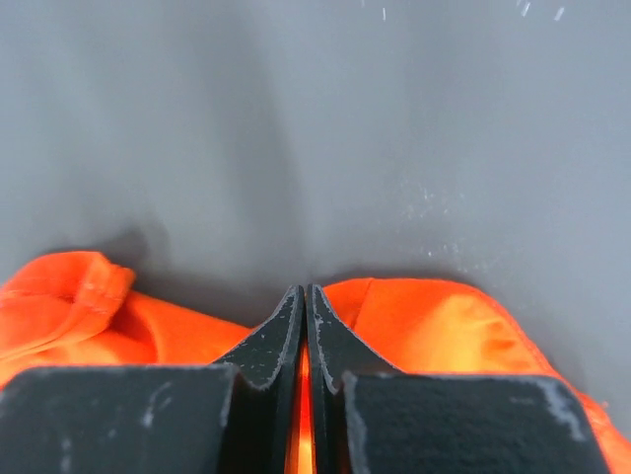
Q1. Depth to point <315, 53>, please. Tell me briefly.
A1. The camera is separated from point <315, 53> by 141 millimeters.

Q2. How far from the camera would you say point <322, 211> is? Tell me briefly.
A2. The distance from the camera to point <322, 211> is 155 millimeters.

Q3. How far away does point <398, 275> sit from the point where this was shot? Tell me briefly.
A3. In this image, the depth of point <398, 275> is roughly 162 millimeters.

